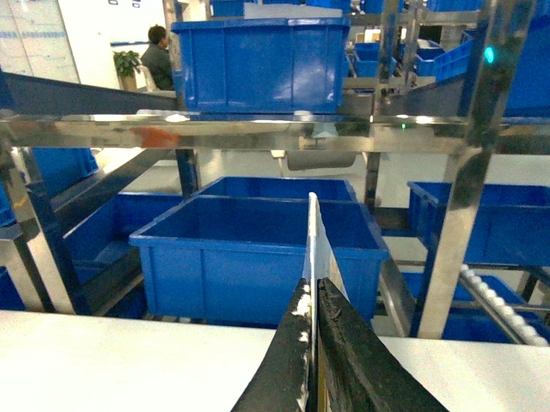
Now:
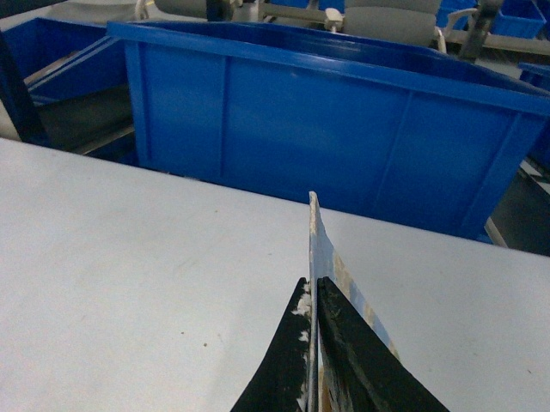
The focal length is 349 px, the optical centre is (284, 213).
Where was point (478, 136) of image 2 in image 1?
[347, 272]
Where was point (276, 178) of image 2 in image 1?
[239, 310]
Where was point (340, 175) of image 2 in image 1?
[277, 303]
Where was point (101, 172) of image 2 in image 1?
[132, 327]
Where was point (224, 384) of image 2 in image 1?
out of view
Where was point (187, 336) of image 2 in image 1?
out of view
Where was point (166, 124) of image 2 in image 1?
[166, 287]
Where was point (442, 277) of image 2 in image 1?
hidden
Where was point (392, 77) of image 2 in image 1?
[292, 250]
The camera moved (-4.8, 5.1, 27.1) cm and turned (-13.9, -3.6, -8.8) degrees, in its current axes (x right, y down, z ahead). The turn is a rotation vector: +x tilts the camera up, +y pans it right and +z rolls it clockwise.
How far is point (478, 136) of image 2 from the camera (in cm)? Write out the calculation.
In image 1: (347, 272)
Lens distortion: small
Without the rotation = (347, 272) rotated by (13.9, 3.6, 8.8) degrees = (366, 198)
Shift in x = 366 - 478 = -112 px
Pixels from centre = 366 - 284 = 82 px
Depth = (focal length · move right - pixels from centre · move ahead) / shift = (349 · (-4.8) - 82 · 27.1) / (-112) = (-1675.2 - 2222.2) / (-112) = -3897.4 / (-112) = 34.8 cm
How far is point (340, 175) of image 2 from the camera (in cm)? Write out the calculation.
In image 1: (277, 303)
Lens distortion: small
Without the rotation = (277, 303) rotated by (13.9, 3.6, 8.8) degrees = (292, 216)
Shift in x = 292 - 340 = -48 px
Pixels from centre = 292 - 284 = 8 px
Depth = (focal length · move right - pixels from centre · move ahead) / shift = (349 · (-4.8) - 8 · 27.1) / (-48) = (-1675.2 - 216.8) / (-48) = -1892 / (-48) = 39.4 cm
